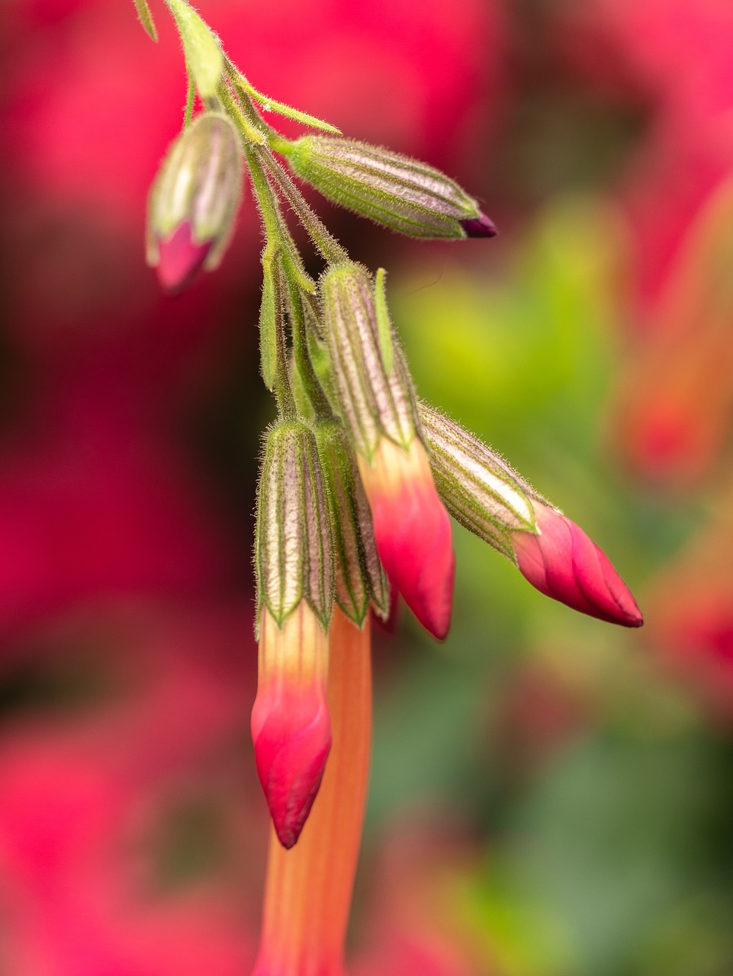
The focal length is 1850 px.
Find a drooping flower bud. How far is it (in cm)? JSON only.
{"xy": [293, 627], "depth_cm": 12.4}
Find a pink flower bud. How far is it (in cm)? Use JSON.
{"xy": [290, 717], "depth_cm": 11.8}
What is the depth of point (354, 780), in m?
0.13
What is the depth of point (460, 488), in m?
0.13
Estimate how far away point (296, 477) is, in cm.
12.4
